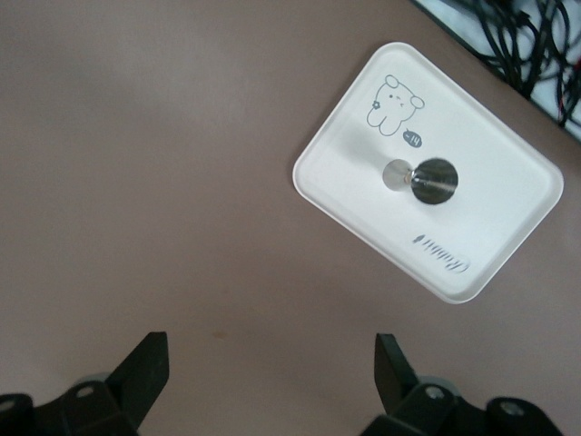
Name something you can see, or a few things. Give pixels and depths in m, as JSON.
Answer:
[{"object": "tray", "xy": [507, 245], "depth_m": 0.479}]

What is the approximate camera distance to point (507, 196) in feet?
1.527

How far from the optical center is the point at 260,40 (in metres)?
0.422

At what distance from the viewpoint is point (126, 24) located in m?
0.415

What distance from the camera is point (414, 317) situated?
1.637 ft

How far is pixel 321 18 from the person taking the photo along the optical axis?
0.419 metres

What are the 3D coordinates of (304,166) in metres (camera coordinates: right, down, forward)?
(0.014, -0.071, 0.452)

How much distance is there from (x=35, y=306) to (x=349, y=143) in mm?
482

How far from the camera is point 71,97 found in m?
0.430

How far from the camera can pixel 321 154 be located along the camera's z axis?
0.450m

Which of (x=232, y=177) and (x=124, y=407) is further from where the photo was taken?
(x=232, y=177)

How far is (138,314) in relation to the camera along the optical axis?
490mm

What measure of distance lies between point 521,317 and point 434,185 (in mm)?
299

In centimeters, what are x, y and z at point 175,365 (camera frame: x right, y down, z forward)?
(-17.0, 20.8, 50.6)

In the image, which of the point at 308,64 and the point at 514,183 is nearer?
the point at 308,64

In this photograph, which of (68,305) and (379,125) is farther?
(68,305)

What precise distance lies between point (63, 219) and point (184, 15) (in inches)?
11.87

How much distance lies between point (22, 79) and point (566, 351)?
2.708 feet
